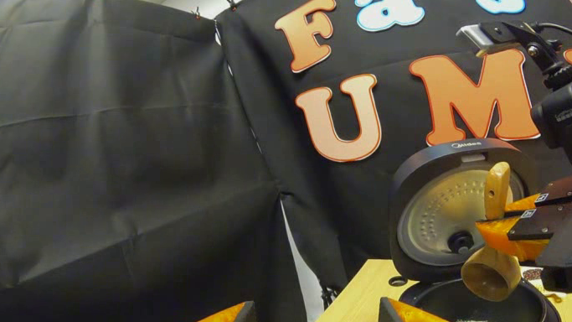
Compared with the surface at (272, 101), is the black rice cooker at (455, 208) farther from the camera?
No
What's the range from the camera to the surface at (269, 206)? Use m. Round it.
The depth is 1.07 m.
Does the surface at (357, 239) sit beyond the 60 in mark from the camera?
No
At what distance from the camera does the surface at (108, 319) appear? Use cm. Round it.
Depth: 42 cm.
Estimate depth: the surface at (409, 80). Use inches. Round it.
Somewhere near 28 in.
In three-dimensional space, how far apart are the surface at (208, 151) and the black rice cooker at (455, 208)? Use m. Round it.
0.77 m
